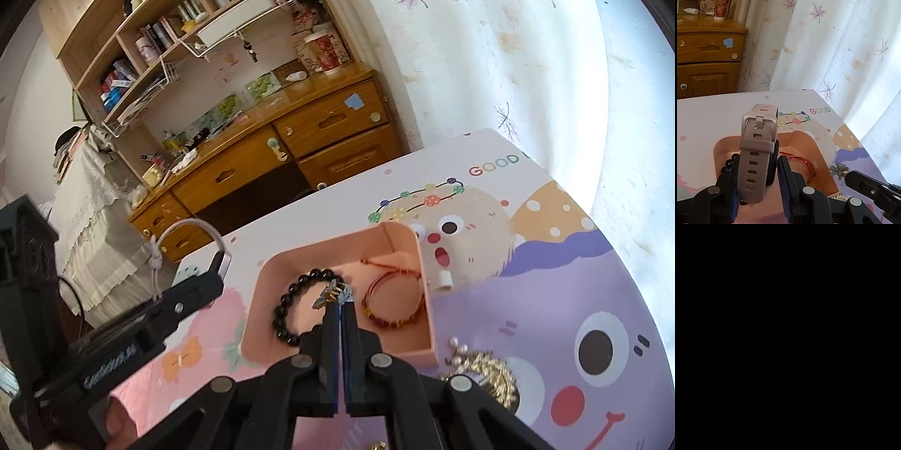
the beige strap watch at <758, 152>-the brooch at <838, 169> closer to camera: The beige strap watch
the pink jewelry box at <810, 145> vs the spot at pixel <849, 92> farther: The spot at pixel <849, 92>
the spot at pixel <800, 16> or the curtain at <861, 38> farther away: The spot at pixel <800, 16>
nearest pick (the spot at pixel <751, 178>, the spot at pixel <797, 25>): The spot at pixel <751, 178>
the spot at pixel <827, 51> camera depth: 47 cm
